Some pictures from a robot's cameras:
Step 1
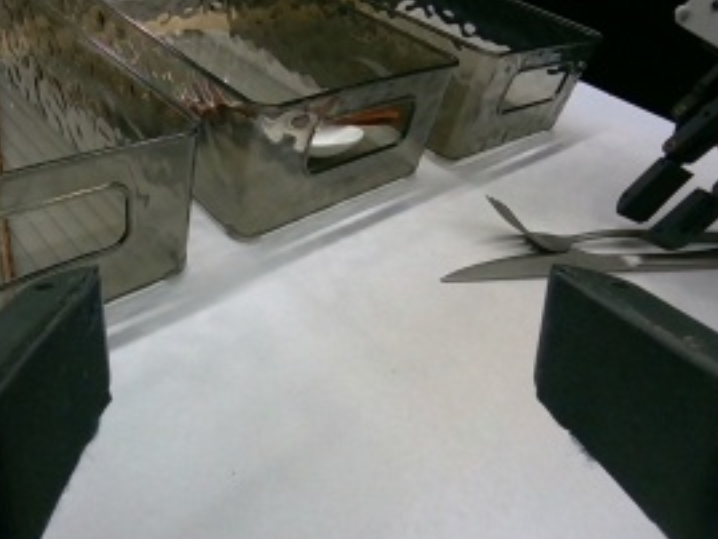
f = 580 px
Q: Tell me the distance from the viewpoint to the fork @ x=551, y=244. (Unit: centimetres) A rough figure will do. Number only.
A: 36
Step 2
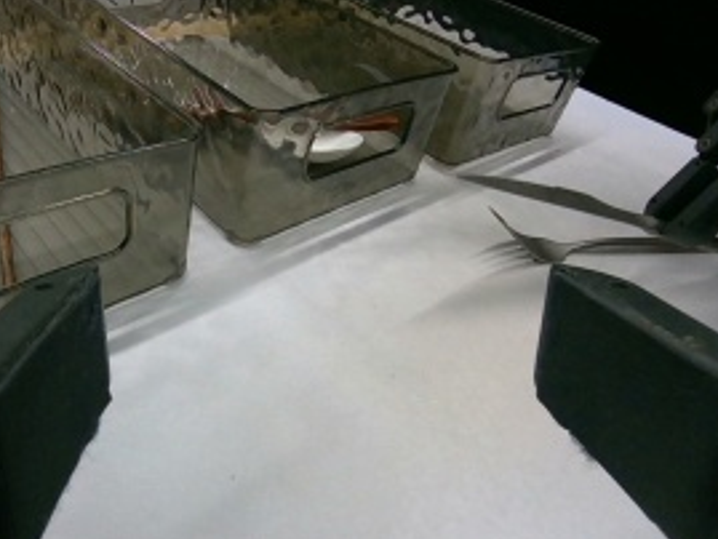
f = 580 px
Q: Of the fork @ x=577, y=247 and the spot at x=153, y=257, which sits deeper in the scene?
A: fork @ x=577, y=247
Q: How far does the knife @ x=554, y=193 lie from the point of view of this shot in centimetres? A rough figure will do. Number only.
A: 42
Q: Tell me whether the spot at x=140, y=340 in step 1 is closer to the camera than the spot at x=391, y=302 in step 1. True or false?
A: True.
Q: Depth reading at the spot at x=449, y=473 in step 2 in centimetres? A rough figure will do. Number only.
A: 23
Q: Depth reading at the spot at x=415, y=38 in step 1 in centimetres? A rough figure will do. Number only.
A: 36
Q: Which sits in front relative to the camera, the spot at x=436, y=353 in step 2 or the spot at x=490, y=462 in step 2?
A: spot at x=490, y=462 in step 2
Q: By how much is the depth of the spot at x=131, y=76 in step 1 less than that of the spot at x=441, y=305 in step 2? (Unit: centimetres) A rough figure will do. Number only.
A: 6
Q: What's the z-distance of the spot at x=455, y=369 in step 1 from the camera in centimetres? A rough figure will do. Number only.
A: 26
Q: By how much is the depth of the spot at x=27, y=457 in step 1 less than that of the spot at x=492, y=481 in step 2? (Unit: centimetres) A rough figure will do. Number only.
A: 16
